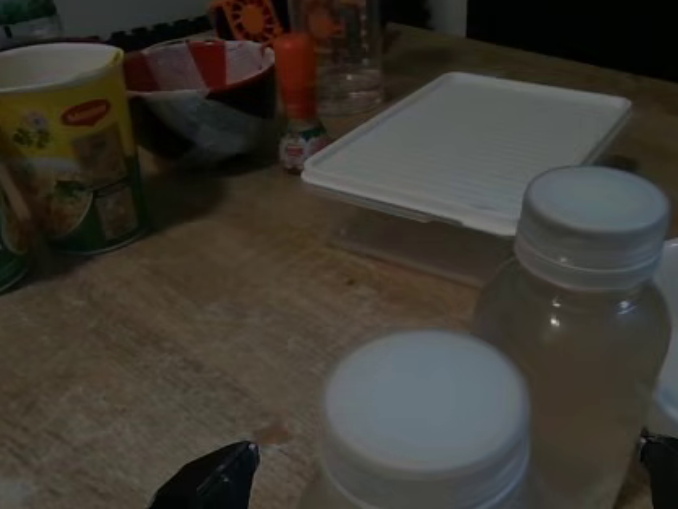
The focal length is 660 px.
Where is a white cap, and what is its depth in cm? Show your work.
Location: (426, 408)
Opposite edges: (322, 426), (527, 426)
Size in pixels = 527 - 322 = 205 px
Real size: about 3.6 cm
Depth = focal length * real size / size in pixels = 660 * 3.6 / 205 = 11.6 cm
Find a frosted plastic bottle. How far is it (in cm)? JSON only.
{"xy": [574, 311], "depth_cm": 17.1}
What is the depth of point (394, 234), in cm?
39.7
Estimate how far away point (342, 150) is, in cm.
37.9
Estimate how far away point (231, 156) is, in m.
0.472
